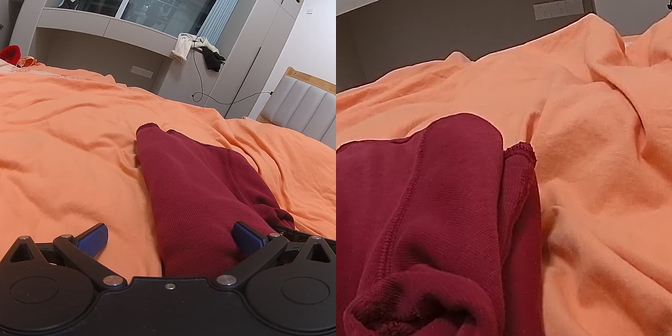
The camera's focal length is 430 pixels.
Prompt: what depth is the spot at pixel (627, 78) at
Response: 314 mm.

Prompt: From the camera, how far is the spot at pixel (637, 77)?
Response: 311 mm.

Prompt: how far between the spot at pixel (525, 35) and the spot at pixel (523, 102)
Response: 1988 mm.

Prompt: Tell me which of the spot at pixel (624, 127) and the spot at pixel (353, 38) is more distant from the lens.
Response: The spot at pixel (353, 38).

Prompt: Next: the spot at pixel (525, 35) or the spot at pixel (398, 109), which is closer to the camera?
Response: The spot at pixel (398, 109).

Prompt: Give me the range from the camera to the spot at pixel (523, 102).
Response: 388 mm.

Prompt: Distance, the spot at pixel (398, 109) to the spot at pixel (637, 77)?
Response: 323 mm.

